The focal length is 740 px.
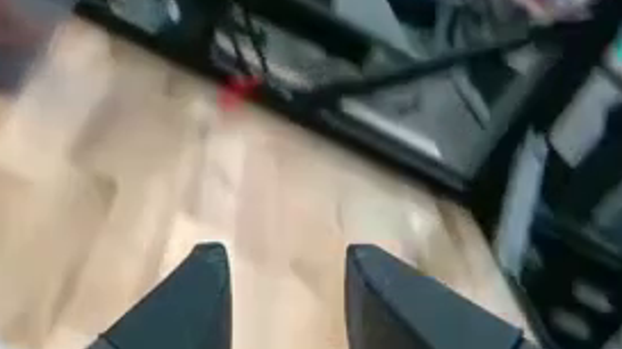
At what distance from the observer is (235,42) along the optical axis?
30.84 inches

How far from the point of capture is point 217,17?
0.741 meters

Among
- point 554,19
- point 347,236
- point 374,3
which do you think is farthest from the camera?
point 374,3

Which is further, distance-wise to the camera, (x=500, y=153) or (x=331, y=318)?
(x=500, y=153)

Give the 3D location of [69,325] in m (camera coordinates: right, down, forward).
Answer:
(-0.118, 0.073, 0.351)

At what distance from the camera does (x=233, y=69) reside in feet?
2.492

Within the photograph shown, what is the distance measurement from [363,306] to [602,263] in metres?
0.833

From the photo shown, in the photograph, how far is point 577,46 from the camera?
0.756 metres

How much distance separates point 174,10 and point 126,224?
36.2 cm

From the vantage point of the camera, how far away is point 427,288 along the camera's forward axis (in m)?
0.092

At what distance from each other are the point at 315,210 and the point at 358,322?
1.694 feet

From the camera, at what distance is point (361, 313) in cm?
9.9

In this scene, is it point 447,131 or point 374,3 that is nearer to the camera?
point 447,131

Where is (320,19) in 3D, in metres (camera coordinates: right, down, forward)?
(0.010, -0.226, 1.076)

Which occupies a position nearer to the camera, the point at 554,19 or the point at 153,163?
the point at 153,163

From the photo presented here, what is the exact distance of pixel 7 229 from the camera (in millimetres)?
384

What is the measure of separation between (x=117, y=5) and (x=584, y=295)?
608 millimetres

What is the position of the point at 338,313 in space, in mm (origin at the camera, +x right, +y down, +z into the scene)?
(16, 91, 497)

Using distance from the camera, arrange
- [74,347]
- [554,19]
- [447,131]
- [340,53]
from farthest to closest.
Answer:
[340,53], [447,131], [554,19], [74,347]

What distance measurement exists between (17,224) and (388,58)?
79.5cm

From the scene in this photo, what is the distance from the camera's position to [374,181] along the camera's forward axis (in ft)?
2.479

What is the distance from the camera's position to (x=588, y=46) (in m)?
0.754

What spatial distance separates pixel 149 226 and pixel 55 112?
0.129m
